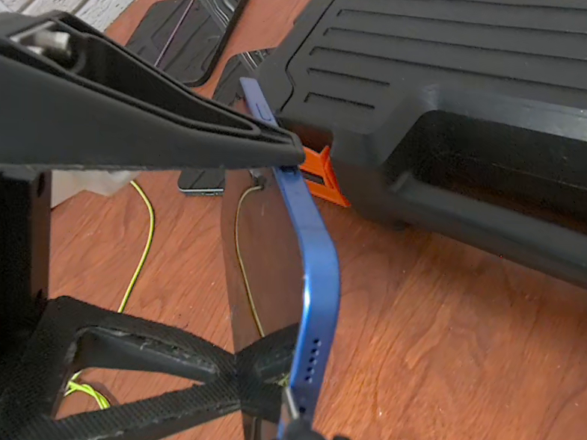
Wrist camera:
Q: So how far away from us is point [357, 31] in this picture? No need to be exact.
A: 12 inches
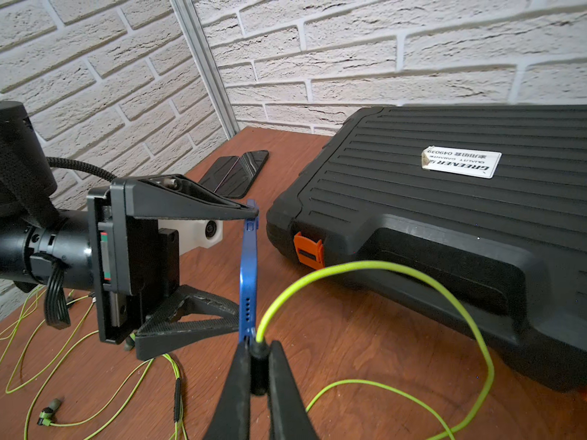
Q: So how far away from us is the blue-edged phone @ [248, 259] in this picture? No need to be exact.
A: 5 inches
